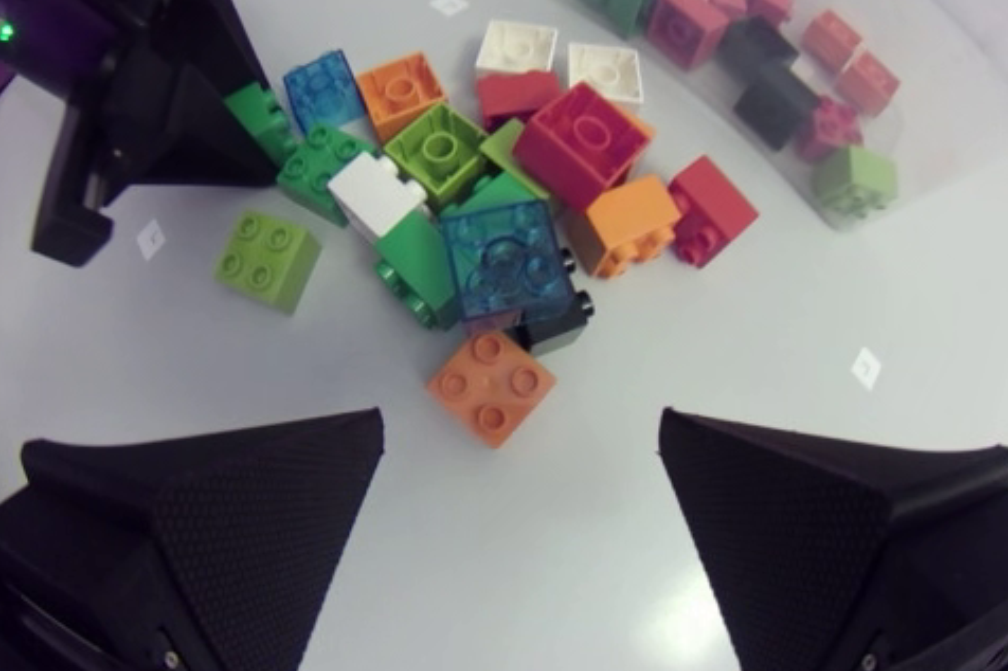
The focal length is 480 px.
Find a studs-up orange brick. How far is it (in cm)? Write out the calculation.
Position in the image: (494, 384)
Endpoints: (454, 351), (526, 417)
Span in pixels = sqrt((526 - 454)^2 + (417 - 351)^2) = 98 px
True span: about 3.2 cm
Depth = focal length * true span / span in pixels = 480 * 3.2 / 98 = 15.7 cm
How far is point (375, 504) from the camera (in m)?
0.159
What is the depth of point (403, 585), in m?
0.151
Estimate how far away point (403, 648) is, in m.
0.143
